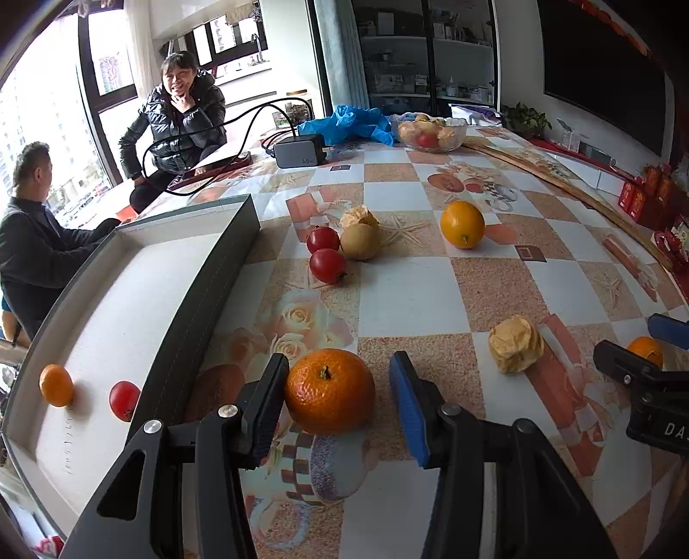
Q: Estimate the camera's range to the spot at (x=504, y=248). Answer in mm. Roughly is fine.
A: It's 178 mm away.
Q: Locate a red tomato with one point.
A: (x=124, y=400)
Q: So how far is the spot at (x=343, y=379) from the spot at (x=530, y=181) (mm)? Roughly is fine.
A: Somewhere around 358 mm.
Q: How far is the brown fruit near (x=360, y=240) from where the picture was taken (mm)? Roughly is fine.
A: About 172 mm from the camera.
Q: Locate a tangerine and estimate the distance from the camera (mm).
A: (x=330, y=396), 90 mm
